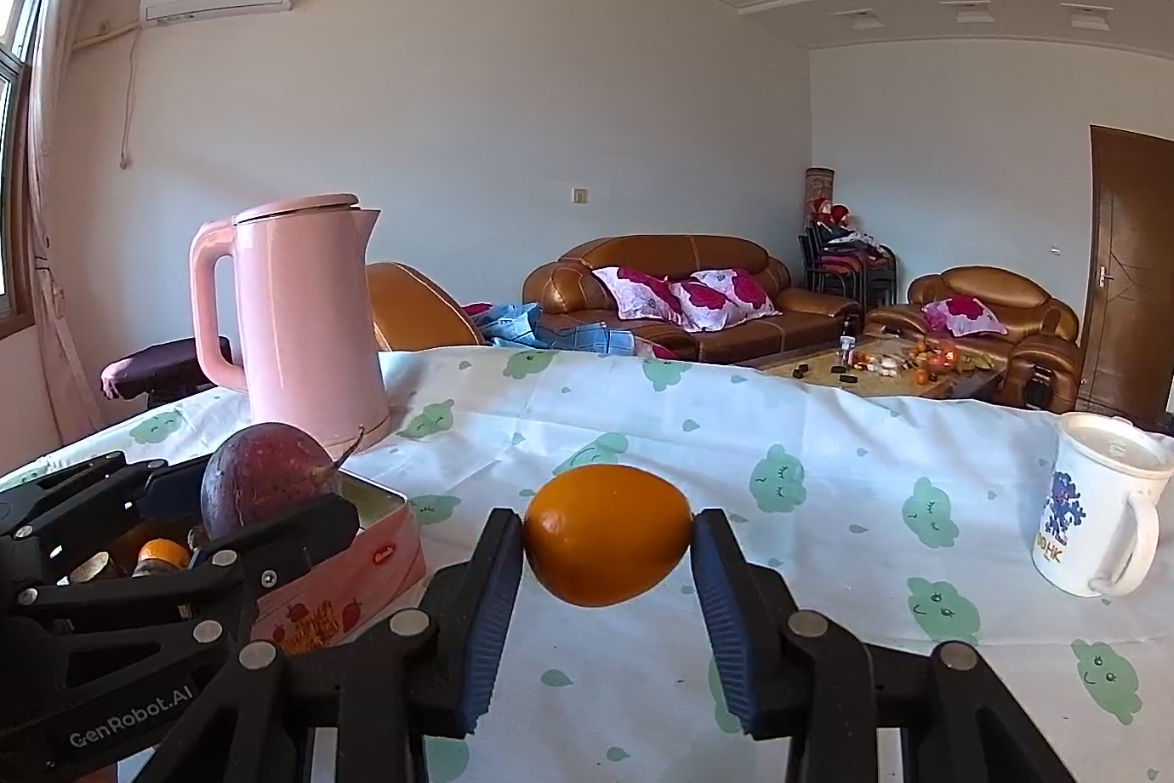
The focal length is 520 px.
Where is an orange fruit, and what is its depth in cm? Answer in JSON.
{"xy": [608, 533], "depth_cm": 11.1}
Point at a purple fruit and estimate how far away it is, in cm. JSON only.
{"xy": [260, 477], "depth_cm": 12.7}
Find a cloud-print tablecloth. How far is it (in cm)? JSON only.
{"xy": [811, 508], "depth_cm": 34.3}
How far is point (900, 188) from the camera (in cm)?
359.4
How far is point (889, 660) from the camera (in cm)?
6.8
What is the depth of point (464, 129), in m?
2.444
